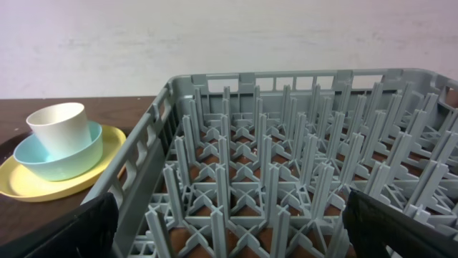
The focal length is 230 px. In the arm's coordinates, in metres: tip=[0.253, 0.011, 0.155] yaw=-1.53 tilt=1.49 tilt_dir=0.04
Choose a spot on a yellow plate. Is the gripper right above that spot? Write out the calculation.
Yellow plate: pixel (23, 186)
Where the gripper would land: below the picture
Gap right in the picture ≈ -0.310 m
Gap up in the picture ≈ 0.184 m
Picture right, in the arm's axes = (cos(yaw), sin(yaw)) = (cos(-1.53), sin(-1.53)) = (0.041, -0.999)
Picture up, in the arm's axes = (-sin(yaw), cos(yaw)) = (0.999, 0.041)
Move = gap right * picture right + gap up * picture up = -0.310 * (0.041, -0.999) + 0.184 * (0.999, 0.041) = (0.171, 0.317) m
Goal = tip + move = (0.253, 0.011) + (0.171, 0.317) = (0.424, 0.328) m
Distance to move = sqrt(0.171^2 + 0.317^2) = 0.360 m
Lined up (within 0.02 m)? 0.360 >= 0.02, so no
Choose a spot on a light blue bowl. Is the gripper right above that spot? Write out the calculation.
Light blue bowl: pixel (53, 169)
Where the gripper would land: below the picture
Gap right in the picture ≈ -0.258 m
Gap up in the picture ≈ 0.191 m
Picture right, in the arm's axes = (cos(yaw), sin(yaw)) = (cos(-1.53), sin(-1.53)) = (0.041, -0.999)
Picture up, in the arm's axes = (-sin(yaw), cos(yaw)) = (0.999, 0.041)
Move = gap right * picture right + gap up * picture up = -0.258 * (0.041, -0.999) + 0.191 * (0.999, 0.041) = (0.180, 0.266) m
Goal = tip + move = (0.253, 0.011) + (0.180, 0.266) = (0.433, 0.277) m
Distance to move = sqrt(0.180^2 + 0.266^2) = 0.321 m
Lined up (within 0.02 m)? 0.321 >= 0.02, so no
